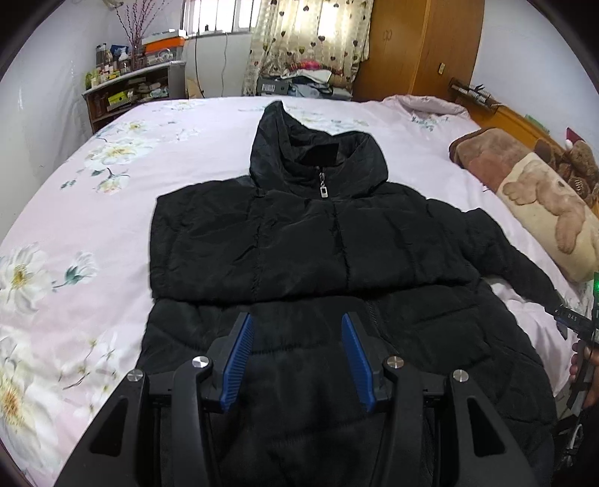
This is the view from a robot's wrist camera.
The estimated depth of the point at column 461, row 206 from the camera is 44.5 cm.
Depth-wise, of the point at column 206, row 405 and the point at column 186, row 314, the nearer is the point at column 206, row 405.
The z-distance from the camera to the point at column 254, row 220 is 25.3 cm.
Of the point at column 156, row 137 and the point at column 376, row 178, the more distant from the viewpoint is the point at column 156, row 137.
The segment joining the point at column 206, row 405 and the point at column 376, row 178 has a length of 40.1 cm.
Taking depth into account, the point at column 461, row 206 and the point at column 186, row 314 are 59.1 cm apart.
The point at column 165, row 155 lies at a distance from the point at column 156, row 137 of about 14.5 cm.
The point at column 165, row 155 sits 42.0 cm from the camera.
